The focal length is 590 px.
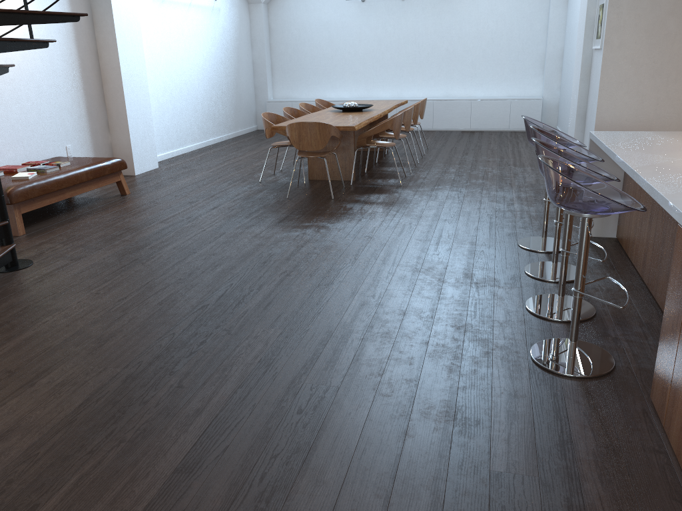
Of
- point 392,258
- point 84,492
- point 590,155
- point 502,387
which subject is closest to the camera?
point 84,492

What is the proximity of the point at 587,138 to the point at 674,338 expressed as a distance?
14.6 ft

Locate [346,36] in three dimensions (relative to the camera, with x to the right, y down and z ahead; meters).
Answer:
(0.12, -4.51, 12.13)

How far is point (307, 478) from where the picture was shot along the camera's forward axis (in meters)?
2.19

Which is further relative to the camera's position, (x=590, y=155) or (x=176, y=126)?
(x=176, y=126)

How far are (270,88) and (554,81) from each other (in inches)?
228

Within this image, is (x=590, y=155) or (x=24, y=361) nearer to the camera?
(x=24, y=361)

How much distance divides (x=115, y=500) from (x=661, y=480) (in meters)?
1.96

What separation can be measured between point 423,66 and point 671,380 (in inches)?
415

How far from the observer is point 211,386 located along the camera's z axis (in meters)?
2.82

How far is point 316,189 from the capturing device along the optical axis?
22.7 ft

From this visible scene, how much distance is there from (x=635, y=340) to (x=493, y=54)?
9.61 metres

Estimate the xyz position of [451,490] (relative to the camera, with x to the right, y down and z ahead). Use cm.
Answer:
(39, 84, 210)

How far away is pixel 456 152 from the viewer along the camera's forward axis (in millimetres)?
9228

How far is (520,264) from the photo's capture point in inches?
170

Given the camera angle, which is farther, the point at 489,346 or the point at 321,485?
the point at 489,346

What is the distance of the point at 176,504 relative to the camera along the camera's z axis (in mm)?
2076

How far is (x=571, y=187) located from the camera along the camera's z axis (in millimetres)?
2529

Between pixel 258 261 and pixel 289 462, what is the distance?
2.41 m

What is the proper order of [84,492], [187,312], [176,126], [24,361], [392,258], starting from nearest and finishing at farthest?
[84,492] → [24,361] → [187,312] → [392,258] → [176,126]

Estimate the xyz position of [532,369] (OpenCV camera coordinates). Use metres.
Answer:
(0.94, 0.56, 2.89)

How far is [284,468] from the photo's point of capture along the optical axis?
2.24 m

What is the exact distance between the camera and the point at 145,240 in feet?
16.9
